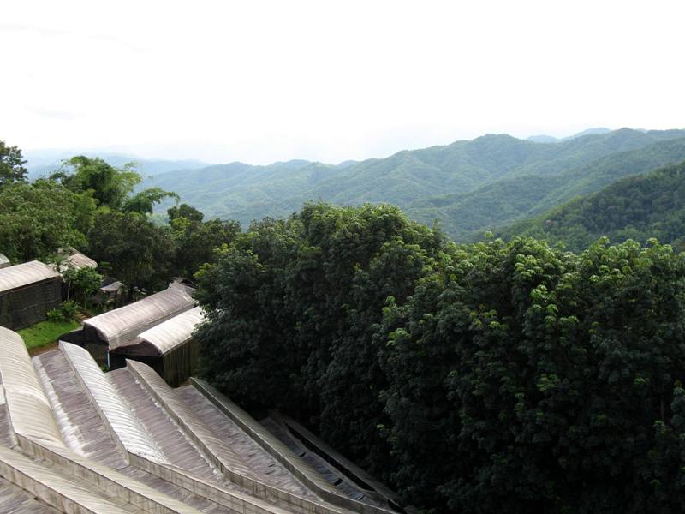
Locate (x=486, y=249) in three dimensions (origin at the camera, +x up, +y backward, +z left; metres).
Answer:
(0.18, -13.84, -3.62)

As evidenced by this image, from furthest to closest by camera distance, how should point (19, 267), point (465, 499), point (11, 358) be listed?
point (19, 267) > point (11, 358) > point (465, 499)

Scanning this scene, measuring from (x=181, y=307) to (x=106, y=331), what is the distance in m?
6.28

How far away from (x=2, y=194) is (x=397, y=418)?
2473cm

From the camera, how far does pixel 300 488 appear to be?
39.5ft

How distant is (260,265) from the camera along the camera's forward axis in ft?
62.0

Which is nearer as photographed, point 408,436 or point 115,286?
point 408,436

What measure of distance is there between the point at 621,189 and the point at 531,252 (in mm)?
52421

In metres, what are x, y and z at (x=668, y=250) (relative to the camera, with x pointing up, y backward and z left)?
(0.13, -10.75, -6.34)

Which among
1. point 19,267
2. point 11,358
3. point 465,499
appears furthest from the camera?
point 19,267

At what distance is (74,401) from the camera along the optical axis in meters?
13.8

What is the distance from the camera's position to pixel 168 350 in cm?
2028

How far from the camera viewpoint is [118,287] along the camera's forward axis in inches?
1105

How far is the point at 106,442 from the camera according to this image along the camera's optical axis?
38.0 feet

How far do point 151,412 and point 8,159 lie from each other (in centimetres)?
4131

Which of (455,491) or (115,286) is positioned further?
(115,286)

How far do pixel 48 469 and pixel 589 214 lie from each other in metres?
57.0

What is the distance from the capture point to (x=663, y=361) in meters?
9.80

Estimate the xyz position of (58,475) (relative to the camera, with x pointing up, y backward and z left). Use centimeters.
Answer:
(-340, -862, 443)

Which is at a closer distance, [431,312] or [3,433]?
[3,433]

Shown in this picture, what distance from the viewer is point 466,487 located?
37.2ft

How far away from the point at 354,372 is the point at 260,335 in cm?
419

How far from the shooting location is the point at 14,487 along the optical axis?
7.84m
